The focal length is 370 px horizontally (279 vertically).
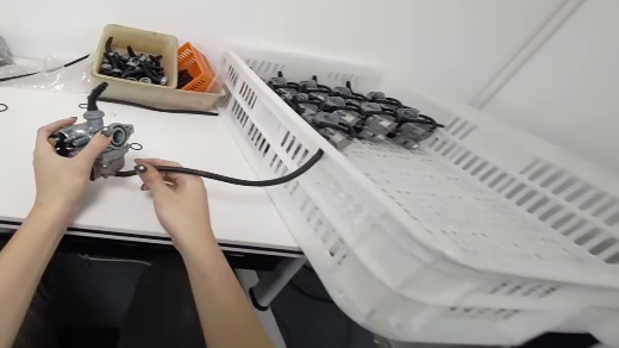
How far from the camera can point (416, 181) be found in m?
0.77

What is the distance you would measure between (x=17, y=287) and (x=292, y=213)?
32.0cm

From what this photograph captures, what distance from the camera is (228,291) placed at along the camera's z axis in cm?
37.7

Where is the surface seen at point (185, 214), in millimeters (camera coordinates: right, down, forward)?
(-114, 57, 385)

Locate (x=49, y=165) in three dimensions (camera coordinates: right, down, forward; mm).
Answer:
(-239, 7, 323)

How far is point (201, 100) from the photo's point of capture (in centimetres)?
65.7

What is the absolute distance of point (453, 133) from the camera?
2.890 feet

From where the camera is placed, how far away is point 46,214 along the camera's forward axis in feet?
1.02

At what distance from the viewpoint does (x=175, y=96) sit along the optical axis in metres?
0.62

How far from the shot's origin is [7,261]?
281mm

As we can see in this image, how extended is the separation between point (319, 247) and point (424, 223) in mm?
223

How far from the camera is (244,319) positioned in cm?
38.0

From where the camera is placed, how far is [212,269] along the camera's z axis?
0.38 metres

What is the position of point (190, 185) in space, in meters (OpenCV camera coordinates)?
(-0.113, 0.023, 0.398)
